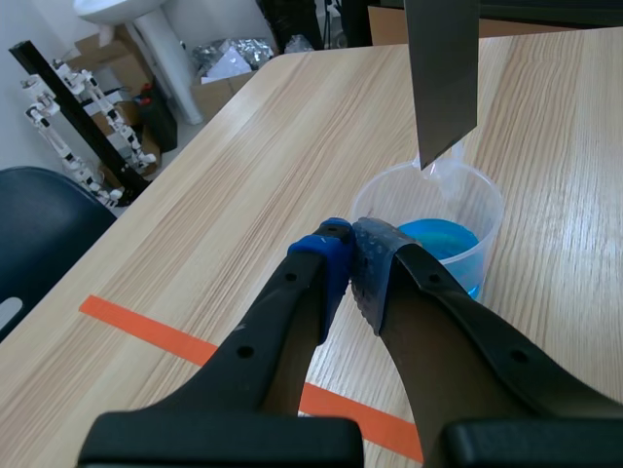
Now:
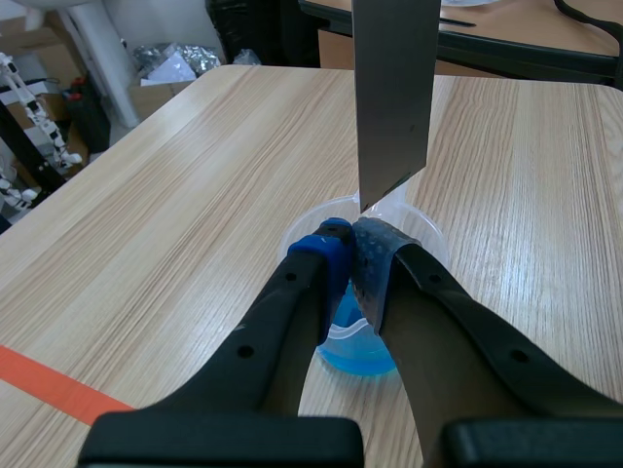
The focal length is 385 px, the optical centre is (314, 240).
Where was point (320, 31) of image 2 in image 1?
[370, 8]
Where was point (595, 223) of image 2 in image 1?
out of view
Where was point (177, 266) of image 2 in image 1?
[259, 239]
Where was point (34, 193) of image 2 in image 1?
[119, 193]
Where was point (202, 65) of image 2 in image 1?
[256, 57]
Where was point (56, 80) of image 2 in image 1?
[129, 88]
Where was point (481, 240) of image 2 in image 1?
[542, 196]
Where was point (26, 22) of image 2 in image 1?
[100, 39]
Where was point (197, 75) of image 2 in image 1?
[252, 67]
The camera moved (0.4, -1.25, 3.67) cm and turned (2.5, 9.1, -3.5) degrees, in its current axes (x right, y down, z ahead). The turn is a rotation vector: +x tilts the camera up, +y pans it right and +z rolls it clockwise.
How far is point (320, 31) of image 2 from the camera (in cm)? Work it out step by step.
In image 1: (370, 8)
Lens distortion: small
Corrected for the turn = (370, 8) rotated by (-2.5, -9.1, 3.5) degrees = (321, 35)
Disparity in y = 35 − 31 = 4 px, too small to triangulate
Estimated depth ≈ 92.6 cm
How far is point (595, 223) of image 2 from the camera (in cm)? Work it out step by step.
In image 1: out of view, so can't triangulate
Estimated depth ≈ 32.3 cm
